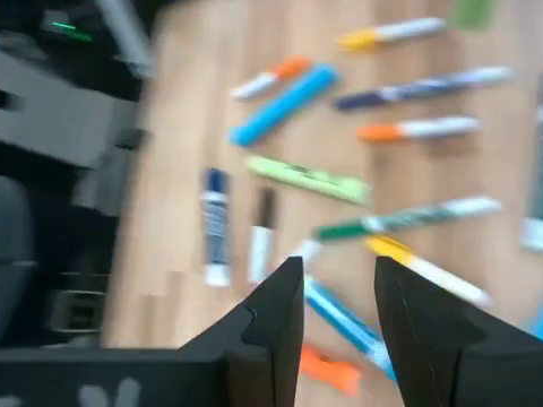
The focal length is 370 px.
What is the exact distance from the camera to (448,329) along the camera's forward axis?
0.200ft

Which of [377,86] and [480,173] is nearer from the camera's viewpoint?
[480,173]

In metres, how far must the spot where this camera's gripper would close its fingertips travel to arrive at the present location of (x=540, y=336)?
0.179

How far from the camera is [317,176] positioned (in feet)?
1.001

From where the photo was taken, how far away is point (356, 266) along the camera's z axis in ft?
0.928

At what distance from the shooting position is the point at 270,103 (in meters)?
0.375

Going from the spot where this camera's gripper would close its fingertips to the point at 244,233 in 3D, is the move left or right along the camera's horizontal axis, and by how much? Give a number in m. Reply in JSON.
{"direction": "left", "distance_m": 0.045}

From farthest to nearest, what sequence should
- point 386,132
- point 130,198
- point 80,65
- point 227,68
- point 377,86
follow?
1. point 80,65
2. point 130,198
3. point 227,68
4. point 377,86
5. point 386,132

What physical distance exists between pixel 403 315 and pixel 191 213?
343 millimetres

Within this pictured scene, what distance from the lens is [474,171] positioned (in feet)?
0.817

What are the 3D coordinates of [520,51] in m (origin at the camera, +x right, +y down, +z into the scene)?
(0.181, -0.111, 0.250)

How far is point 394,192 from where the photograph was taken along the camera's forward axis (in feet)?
0.917

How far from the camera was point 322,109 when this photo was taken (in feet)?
1.107

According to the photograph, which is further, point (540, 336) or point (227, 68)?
point (227, 68)

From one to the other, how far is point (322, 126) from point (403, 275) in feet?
0.857

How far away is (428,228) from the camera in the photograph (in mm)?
258

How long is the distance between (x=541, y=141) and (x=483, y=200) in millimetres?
54

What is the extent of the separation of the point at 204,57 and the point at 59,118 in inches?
94.71

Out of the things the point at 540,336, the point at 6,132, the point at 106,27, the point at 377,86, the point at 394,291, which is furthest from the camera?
the point at 6,132

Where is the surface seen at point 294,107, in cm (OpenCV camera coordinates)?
(2.3, -9.0, 34.7)

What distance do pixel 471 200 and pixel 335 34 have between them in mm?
209

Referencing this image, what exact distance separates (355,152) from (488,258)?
0.132 metres

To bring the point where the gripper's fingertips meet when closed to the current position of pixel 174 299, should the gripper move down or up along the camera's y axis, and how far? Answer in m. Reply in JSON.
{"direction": "down", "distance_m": 0.079}

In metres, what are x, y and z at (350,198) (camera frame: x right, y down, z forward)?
(0.064, -0.004, 0.291)

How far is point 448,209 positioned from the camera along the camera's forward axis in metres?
0.246

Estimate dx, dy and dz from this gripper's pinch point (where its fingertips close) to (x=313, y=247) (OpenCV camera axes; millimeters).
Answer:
(16, 17, 197)

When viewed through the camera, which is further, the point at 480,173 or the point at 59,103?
the point at 59,103
